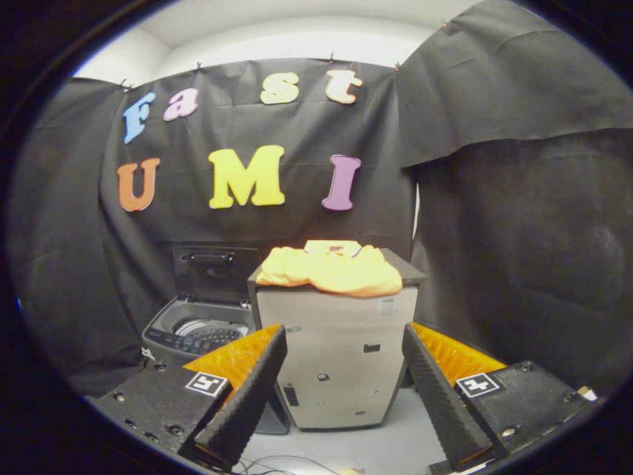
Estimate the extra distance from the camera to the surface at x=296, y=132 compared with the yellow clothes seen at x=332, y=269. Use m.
~0.502 metres
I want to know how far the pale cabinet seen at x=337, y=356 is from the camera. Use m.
~0.469 metres
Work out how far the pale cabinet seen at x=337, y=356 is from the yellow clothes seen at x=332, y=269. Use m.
~0.247 metres
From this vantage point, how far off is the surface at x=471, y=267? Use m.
~0.619 metres
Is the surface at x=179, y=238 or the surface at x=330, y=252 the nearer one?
The surface at x=330, y=252
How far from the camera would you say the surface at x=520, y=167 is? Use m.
~0.369 metres
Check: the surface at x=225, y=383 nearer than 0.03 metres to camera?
No
